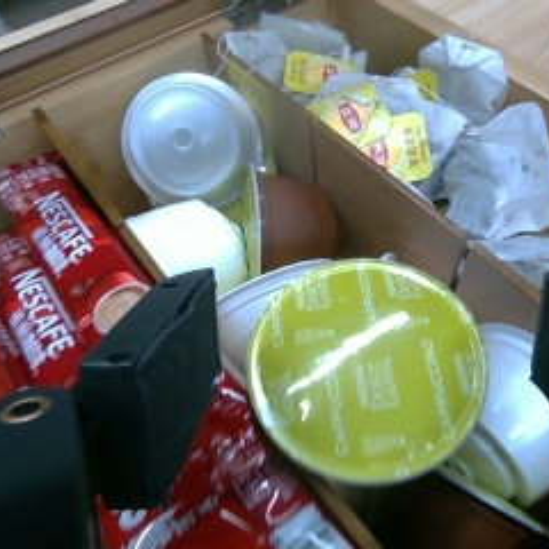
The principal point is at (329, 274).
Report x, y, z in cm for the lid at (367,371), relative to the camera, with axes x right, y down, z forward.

(0.8, 2.1, 10.6)

